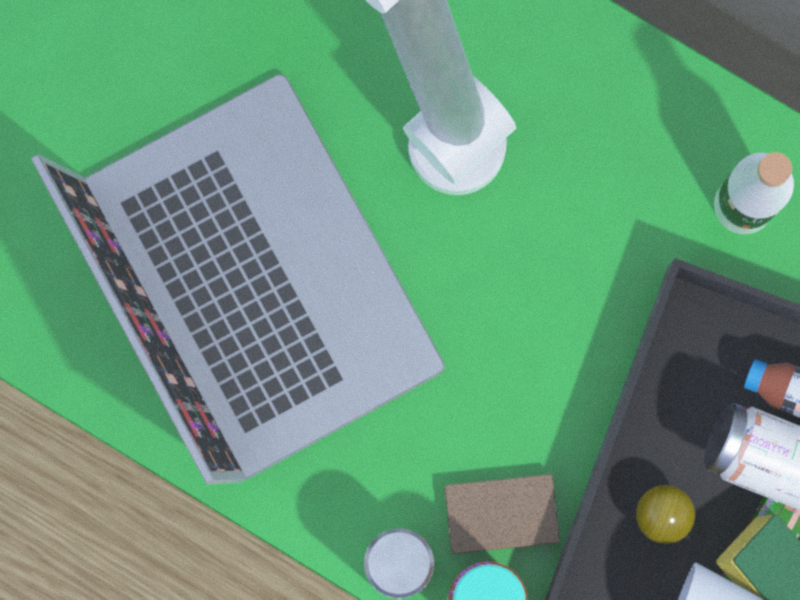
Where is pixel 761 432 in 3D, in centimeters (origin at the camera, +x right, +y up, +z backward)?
(34.4, -12.6, -261.2)

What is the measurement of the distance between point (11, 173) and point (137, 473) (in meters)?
0.851

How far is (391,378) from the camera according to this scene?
273.0 cm

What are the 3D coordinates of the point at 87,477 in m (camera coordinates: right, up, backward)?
(-0.402, -0.229, -3.537)

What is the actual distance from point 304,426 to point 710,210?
0.462 metres

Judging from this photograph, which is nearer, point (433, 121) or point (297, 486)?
point (433, 121)

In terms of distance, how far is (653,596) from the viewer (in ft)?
8.910

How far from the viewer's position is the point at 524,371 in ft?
9.000

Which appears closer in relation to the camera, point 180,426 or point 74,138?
point 180,426

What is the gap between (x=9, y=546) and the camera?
11.571 ft

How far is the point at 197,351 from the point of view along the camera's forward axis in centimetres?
273.2

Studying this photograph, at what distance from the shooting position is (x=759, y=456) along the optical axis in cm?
260.8

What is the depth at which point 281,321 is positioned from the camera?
2735 millimetres

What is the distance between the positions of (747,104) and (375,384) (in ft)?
1.545

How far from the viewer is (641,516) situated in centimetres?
266.1

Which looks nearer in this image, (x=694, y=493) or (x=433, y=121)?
(x=433, y=121)

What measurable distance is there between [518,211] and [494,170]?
55 millimetres
